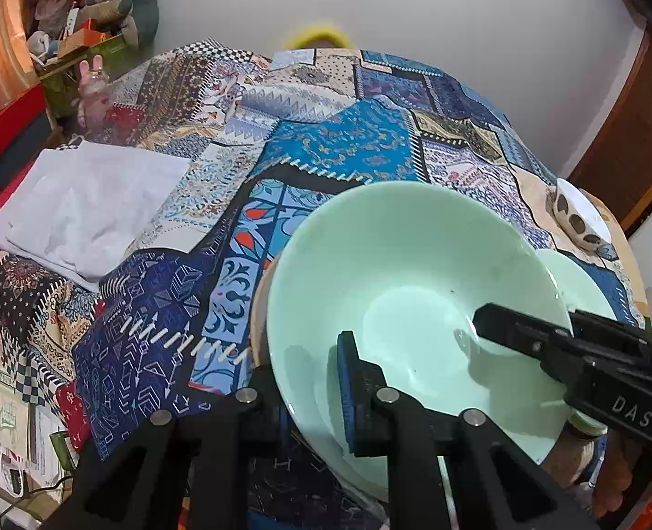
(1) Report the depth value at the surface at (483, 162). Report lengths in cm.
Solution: The surface at (483, 162) sits about 35.3 cm away.
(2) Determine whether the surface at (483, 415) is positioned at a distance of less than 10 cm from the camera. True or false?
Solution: True.
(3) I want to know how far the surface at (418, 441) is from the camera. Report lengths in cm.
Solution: I'd say 5.5 cm.
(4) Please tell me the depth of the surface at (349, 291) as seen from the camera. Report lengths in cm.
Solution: Its depth is about 12.9 cm.
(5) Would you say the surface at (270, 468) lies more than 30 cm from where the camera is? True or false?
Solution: False.
